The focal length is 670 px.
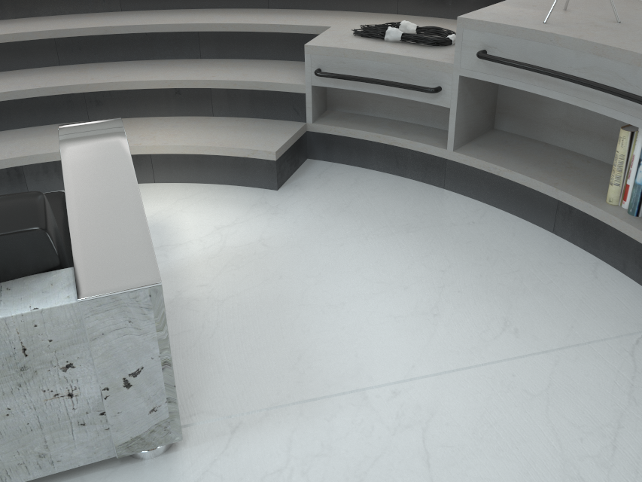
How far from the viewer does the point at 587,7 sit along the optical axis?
8.11ft

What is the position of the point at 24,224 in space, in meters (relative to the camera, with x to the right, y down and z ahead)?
(-0.50, -0.03, 1.12)

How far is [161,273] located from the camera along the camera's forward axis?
2228mm

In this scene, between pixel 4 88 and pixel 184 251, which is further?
pixel 4 88

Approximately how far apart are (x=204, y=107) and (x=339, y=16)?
0.82 m

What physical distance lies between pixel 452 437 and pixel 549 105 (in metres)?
1.54

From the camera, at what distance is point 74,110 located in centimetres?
297

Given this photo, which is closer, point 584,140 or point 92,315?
point 92,315

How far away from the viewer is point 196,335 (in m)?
1.94

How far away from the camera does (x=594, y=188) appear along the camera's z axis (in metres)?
2.33

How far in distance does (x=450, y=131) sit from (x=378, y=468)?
1.48 metres

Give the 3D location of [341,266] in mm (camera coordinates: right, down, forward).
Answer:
(68, 86, 2243)

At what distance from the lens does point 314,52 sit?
276cm

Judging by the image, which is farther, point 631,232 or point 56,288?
point 631,232

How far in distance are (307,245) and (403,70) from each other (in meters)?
0.82

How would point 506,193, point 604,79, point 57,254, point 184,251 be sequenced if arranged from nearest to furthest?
1. point 57,254
2. point 604,79
3. point 184,251
4. point 506,193

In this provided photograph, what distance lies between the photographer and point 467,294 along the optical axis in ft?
6.88

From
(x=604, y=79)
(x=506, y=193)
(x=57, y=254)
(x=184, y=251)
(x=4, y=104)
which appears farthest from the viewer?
(x=4, y=104)

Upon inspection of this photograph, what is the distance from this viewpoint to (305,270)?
7.30ft

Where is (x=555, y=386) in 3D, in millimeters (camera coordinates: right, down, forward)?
(602, 373, 1743)

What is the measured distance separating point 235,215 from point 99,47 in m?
1.28

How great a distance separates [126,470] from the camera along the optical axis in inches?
60.2

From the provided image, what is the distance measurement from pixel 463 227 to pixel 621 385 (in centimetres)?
87
